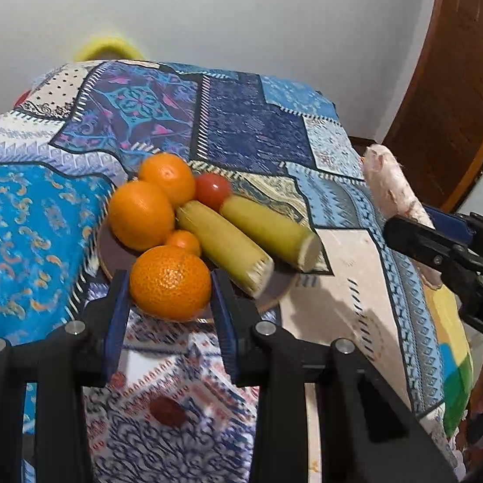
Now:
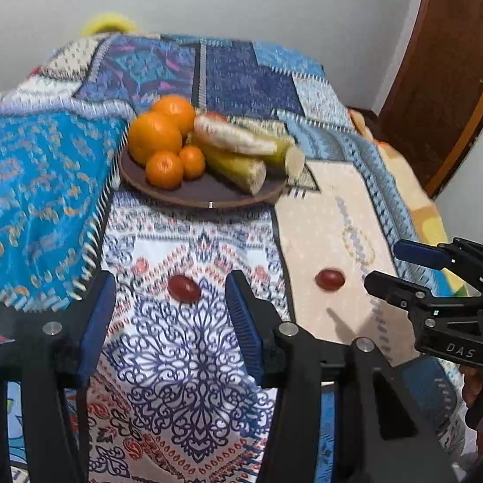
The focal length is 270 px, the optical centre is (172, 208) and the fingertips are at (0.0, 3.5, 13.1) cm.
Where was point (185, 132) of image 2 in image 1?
[178, 206]
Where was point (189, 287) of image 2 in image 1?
[173, 410]
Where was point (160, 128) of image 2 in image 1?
[147, 205]
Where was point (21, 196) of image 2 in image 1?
out of view
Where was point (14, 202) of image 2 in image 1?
out of view
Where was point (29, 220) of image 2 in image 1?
out of view
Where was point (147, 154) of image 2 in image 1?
[130, 237]
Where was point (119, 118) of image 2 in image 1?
[102, 175]
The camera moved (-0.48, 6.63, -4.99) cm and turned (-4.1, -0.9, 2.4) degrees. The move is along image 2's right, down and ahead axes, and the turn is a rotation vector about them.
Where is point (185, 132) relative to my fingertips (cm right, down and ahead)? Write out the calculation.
In image 1: (178, 206)
Lens distortion: small
With the camera's turn undone = (178, 206) rotated by (4.1, 0.9, -2.4) degrees = (182, 186)
Shift in y = 186 - 132 = 54 px
Pixels from centre = 186 - 208 = -22 px
Depth = (focal length * move down - pixels from centre * move ahead) / shift = (270 * 6.63 - (-22) * (-4.99)) / 54 = (1790.1 - 109.78) / 54 = 1680.32 / 54 = 31.1 cm
Right of the camera: about 1.6 cm
Down from the camera: about -9.0 cm
From the fingertips = (right, down, depth) - fingertips = (1.6, -9.0, 31.1) - (0.0, 3.5, 13.1) = (1.6, -12.5, 18.0) cm
Between the fingers? no
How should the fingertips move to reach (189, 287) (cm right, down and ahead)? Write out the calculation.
In image 1: (173, 410)
Lens distortion: too large to triangulate
Depth by eye: about 20.2 cm
Right of the camera: about 1.3 cm
Down from the camera: about 6.1 cm
From the fingertips = (right, down, depth) - fingertips = (1.3, 6.1, 20.2) - (0.0, 3.5, 13.1) = (1.3, 2.6, 7.1) cm
Between the fingers? no
